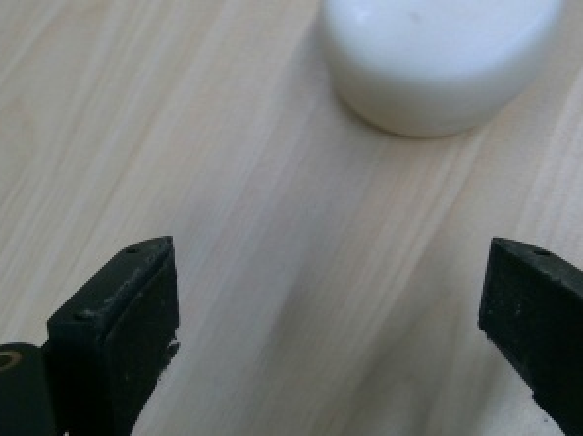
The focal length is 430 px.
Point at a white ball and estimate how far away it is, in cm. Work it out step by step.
Position in the image: (432, 59)
Edge pixels: (330, 68), (538, 68)
Apparent span = 538 − 330 = 208 px
True span ≈ 5.5 cm
Depth = focal length × true span ÷ apparent span = 430 × 5.5 ÷ 208 = 11.4 cm
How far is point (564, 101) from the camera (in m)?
0.133
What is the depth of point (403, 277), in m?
0.131
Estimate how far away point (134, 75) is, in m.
0.166
